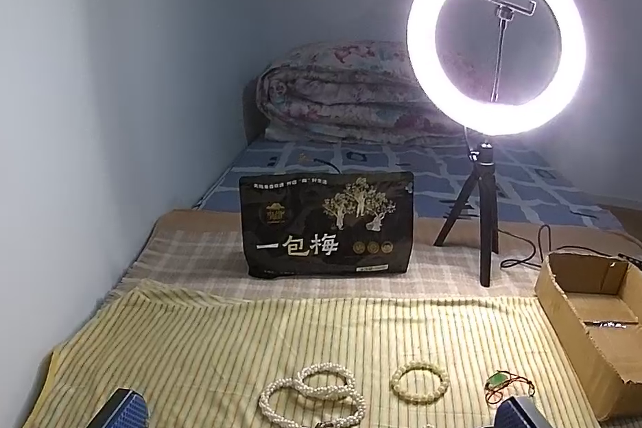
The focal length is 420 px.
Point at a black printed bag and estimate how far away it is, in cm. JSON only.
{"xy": [328, 234], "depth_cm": 58.6}
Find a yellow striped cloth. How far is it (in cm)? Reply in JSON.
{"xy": [193, 363], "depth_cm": 44.7}
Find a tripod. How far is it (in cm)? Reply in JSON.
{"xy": [486, 199], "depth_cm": 58.2}
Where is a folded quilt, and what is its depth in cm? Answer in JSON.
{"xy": [343, 94], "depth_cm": 123.7}
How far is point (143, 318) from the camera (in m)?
0.513
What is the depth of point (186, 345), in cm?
47.1
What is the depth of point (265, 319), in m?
0.519
